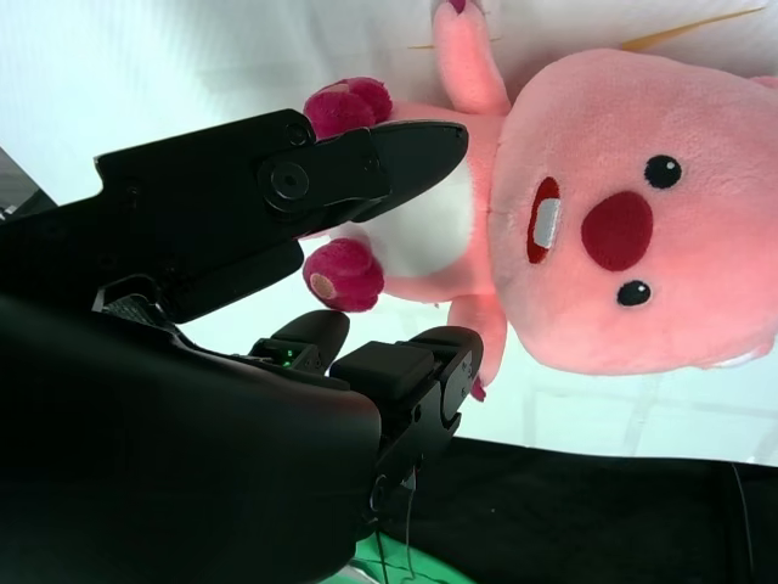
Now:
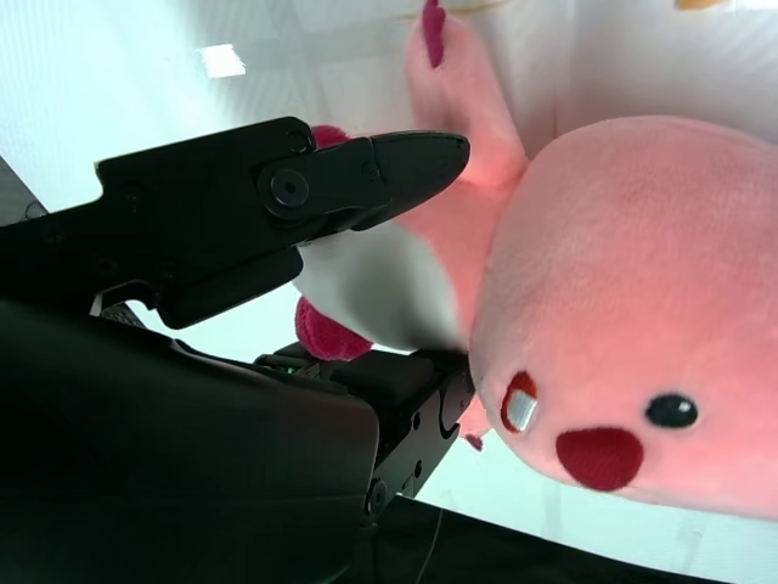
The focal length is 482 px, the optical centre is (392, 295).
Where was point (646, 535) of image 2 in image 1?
[603, 429]
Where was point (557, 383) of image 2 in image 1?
[560, 314]
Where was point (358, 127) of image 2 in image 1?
hidden
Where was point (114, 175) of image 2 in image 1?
on the gripper
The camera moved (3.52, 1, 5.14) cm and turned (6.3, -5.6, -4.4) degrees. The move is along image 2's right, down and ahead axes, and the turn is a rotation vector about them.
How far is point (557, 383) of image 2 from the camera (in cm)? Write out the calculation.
Same point in image 1: (560, 314)
Lens distortion: small
Without the rotation = (560, 314) rotated by (-6.3, 5.6, 4.4) degrees = (613, 385)
Parallax in x = 613 - 557 = 56 px
Pixels from centre = 613 - 392 = 221 px
Depth = (focal length · move right - pixels from centre · move ahead) / parallax = (482 · 3.52 - 221 · 5.14) / 56 = (1696.64 - 1135.94) / 56 = 560.7 / 56 = 10.0 cm
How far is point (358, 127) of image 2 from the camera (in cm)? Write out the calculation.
Same point in image 1: hidden, so can't triangulate
Depth by eye ≈ 18.2 cm
